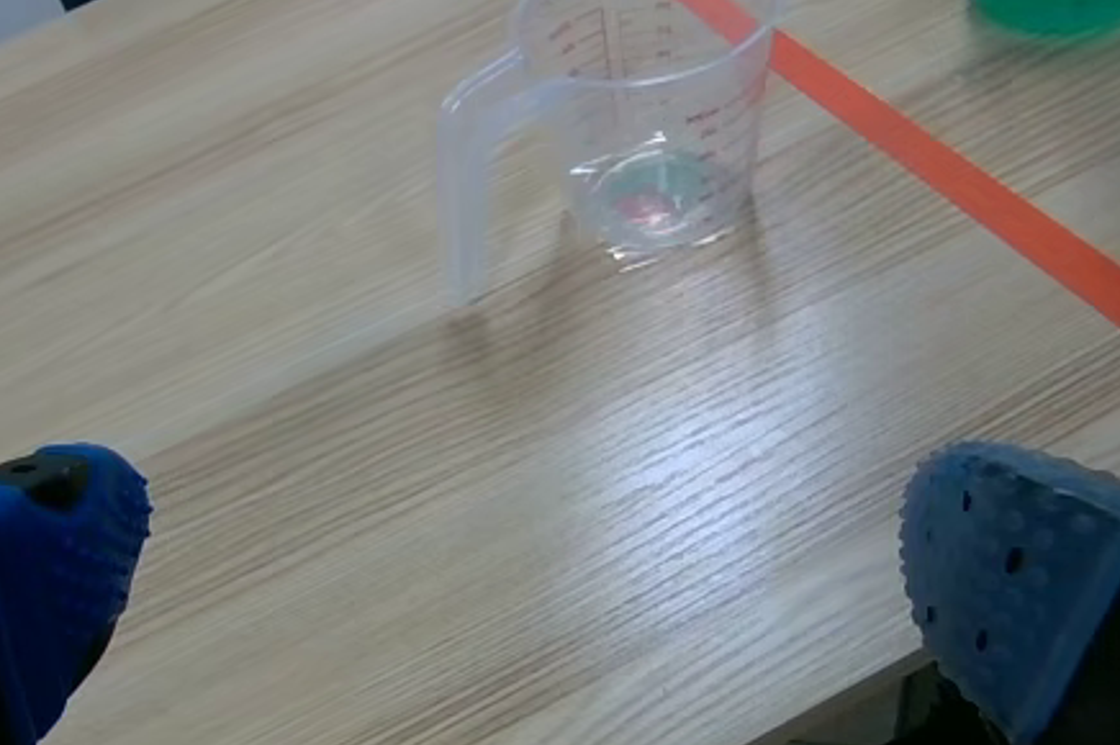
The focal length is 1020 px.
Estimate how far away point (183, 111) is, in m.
0.532
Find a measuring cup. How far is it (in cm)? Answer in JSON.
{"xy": [646, 96], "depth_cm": 32.9}
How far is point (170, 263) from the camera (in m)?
0.457
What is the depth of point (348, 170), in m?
0.467
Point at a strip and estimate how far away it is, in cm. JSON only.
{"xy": [1085, 268], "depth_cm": 34.2}
